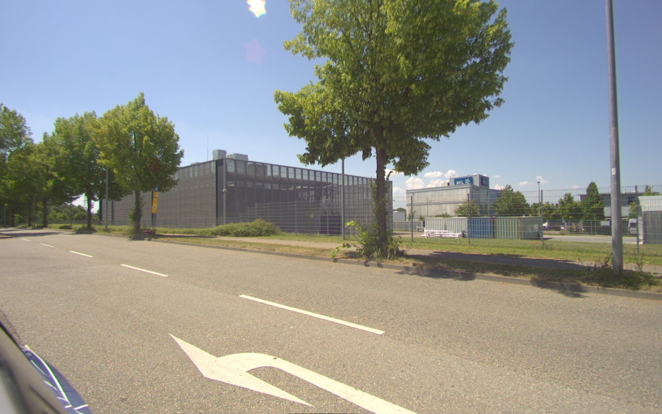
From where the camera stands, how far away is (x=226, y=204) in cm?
3597

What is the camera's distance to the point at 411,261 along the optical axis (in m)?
8.51

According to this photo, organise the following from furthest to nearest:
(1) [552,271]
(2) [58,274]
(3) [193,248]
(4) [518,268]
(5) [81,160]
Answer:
1. (5) [81,160]
2. (3) [193,248]
3. (2) [58,274]
4. (4) [518,268]
5. (1) [552,271]

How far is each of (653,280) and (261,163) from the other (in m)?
36.6

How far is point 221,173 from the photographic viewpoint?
36491mm

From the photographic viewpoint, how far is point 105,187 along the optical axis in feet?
91.9

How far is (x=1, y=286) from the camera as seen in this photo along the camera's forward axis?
7.25 meters

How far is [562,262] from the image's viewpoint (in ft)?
29.3

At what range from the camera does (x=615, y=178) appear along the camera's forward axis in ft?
20.2

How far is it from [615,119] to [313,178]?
40.6m

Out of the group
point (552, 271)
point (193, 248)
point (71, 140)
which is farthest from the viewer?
point (71, 140)

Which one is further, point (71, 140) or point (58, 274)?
point (71, 140)

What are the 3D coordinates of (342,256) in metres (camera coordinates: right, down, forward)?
(0.49, 1.42, 9.97)

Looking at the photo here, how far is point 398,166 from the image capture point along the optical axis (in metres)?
11.7

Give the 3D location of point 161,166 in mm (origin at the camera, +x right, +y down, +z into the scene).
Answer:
(-9690, -2255, 20286)

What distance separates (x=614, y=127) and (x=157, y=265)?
11164 millimetres

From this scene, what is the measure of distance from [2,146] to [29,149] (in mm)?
2205

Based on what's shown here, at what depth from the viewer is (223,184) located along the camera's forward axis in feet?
118

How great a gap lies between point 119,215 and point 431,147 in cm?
5920

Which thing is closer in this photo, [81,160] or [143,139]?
[143,139]

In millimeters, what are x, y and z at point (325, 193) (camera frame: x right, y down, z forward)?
(-27, -1745, 47880)

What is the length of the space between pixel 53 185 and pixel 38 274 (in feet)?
125
